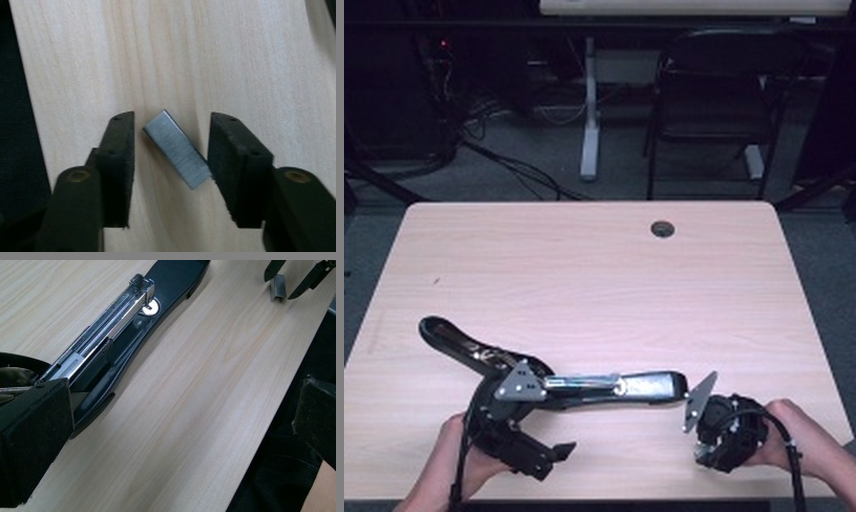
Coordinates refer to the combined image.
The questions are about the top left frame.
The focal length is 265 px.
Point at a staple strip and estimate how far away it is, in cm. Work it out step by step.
Location: (176, 149)
Endpoints: (153, 118), (203, 181)
Span in the image = √((203 − 153)² + (181 − 118)²) = 80 px
Physical span ≈ 3.4 cm
Distance = focal length × physical span ÷ span in the image = 265 × 3.4 ÷ 80 = 11.3 cm
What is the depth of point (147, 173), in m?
0.121
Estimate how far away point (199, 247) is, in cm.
12.2
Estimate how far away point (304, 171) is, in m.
0.068
